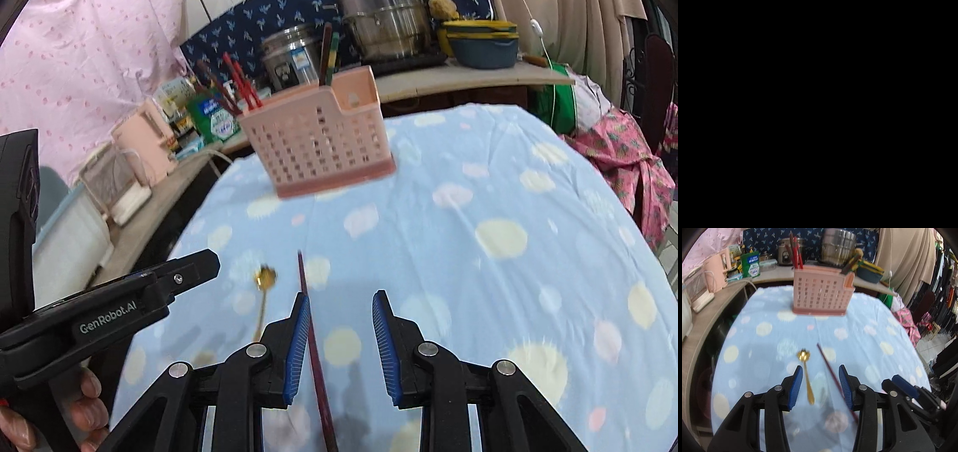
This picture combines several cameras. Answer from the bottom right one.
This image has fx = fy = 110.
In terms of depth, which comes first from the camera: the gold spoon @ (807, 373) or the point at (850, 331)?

the gold spoon @ (807, 373)

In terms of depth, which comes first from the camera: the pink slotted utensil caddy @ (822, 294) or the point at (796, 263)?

the point at (796, 263)

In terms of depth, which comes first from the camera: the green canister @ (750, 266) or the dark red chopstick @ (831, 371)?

the dark red chopstick

